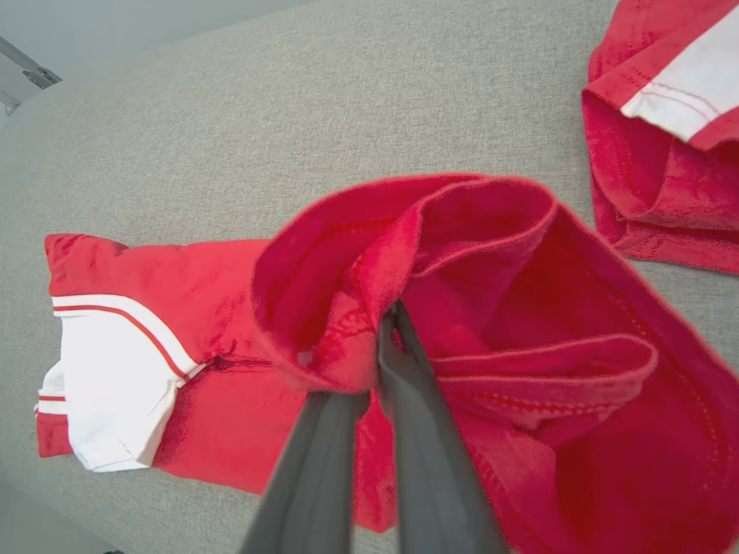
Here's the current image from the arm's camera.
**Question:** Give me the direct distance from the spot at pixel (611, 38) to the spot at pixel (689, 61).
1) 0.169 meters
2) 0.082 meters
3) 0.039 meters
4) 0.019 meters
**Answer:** 3

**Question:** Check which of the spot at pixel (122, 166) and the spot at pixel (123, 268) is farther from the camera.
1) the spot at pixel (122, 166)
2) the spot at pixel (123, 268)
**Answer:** 1

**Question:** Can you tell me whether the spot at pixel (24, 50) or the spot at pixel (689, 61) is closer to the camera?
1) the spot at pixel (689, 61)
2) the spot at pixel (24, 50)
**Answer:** 1

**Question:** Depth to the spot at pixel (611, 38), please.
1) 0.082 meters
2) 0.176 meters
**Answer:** 2

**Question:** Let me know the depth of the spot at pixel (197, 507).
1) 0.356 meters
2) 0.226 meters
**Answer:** 2

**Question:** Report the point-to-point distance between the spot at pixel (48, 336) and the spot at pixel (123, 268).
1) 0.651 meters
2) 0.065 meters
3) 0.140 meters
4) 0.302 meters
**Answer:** 3

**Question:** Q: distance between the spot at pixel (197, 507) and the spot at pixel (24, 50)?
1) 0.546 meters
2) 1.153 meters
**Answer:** 2

